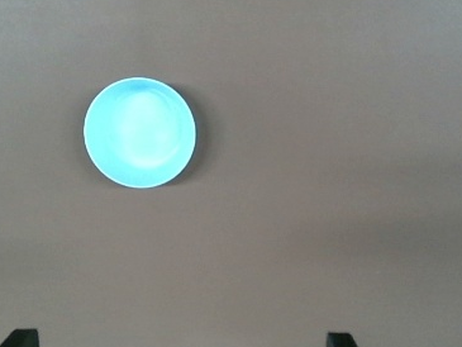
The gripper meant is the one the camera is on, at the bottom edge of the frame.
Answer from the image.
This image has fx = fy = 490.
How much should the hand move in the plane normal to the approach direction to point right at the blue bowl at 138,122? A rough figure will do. left 8 centimetres and up 6 centimetres
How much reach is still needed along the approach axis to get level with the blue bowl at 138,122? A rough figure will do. 41 centimetres
